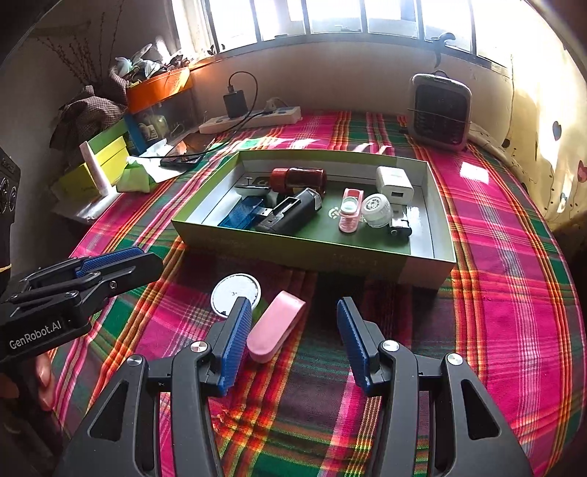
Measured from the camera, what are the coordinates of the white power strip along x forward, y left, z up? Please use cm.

[43.9, 2.6, 28.5]

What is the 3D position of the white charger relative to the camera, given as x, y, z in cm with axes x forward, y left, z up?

[19.6, -9.6, 6.2]

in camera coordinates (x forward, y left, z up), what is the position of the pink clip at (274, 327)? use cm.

[13.1, 1.1, -4.9]

